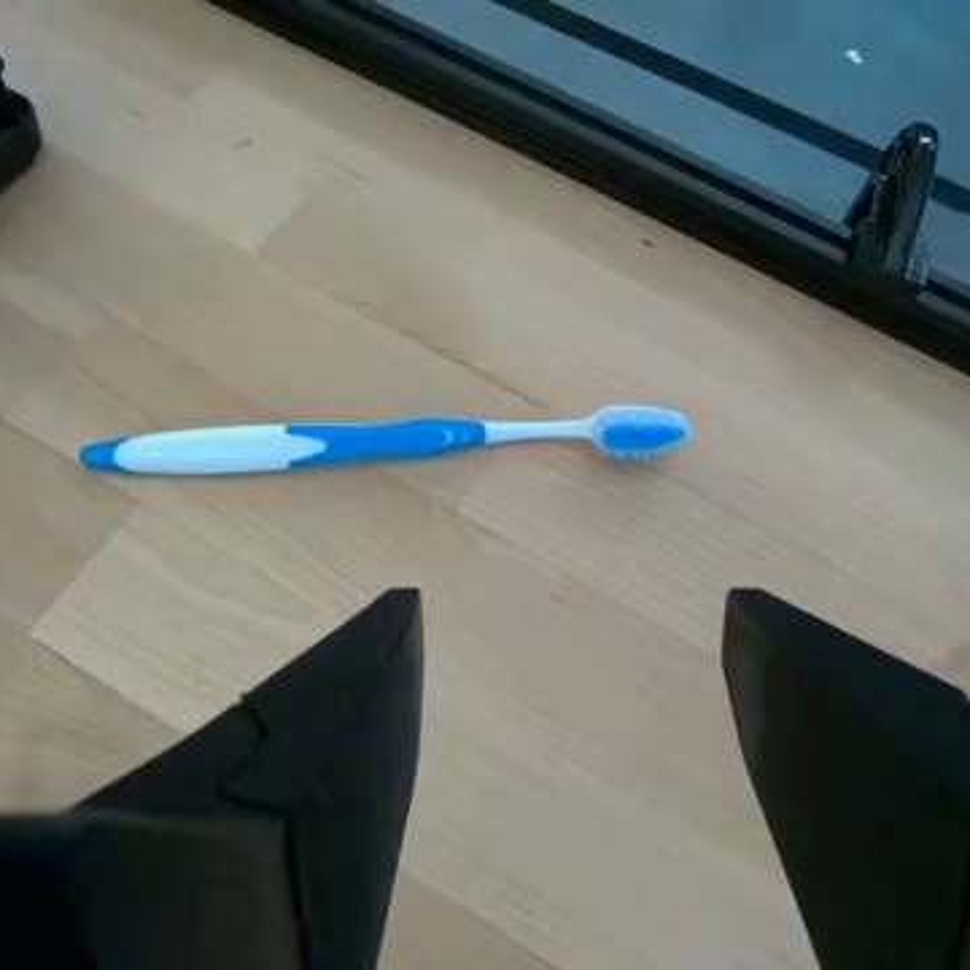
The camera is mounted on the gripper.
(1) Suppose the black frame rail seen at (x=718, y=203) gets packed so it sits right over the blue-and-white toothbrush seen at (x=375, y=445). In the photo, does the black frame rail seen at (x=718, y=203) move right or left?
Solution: left
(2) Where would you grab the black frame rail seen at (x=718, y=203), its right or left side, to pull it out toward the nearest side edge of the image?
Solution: right
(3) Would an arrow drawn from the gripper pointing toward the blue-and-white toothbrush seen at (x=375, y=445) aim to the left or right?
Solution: left
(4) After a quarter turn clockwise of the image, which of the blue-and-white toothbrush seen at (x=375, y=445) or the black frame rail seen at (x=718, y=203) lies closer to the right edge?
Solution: the black frame rail
